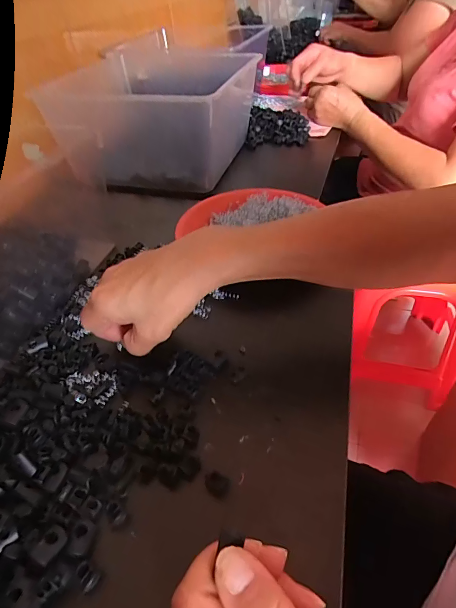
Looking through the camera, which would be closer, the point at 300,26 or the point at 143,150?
the point at 143,150

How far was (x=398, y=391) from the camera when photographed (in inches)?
41.43

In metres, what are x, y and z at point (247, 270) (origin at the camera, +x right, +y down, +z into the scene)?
(0.015, -0.025, 0.272)

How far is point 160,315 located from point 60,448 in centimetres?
12.1

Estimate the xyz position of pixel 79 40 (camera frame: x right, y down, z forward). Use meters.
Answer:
(-0.471, -0.838, 1.163)

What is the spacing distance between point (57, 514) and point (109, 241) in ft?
1.127

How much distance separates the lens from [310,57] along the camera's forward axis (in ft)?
2.658

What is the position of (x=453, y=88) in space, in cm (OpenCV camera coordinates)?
(39.4, -37.6, 63.9)

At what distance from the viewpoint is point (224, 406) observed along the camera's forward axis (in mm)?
297

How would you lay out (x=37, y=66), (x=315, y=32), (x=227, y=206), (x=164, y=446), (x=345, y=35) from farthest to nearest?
1. (x=315, y=32)
2. (x=345, y=35)
3. (x=37, y=66)
4. (x=227, y=206)
5. (x=164, y=446)

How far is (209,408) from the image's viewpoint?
29.6 cm

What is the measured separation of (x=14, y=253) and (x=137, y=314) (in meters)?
0.243

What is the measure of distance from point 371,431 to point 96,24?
147.8 centimetres

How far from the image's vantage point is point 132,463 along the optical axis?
10.22 inches

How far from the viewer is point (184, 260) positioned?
263mm

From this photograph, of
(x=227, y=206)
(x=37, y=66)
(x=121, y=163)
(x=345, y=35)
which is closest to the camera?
(x=227, y=206)

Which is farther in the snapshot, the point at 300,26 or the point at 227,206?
the point at 300,26

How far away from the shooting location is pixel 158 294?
272 millimetres

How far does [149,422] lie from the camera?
0.282 meters

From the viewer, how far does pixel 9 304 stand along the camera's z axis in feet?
1.227

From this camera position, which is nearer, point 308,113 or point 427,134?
point 427,134

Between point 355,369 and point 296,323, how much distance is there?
2.479 ft

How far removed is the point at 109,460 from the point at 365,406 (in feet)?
3.135
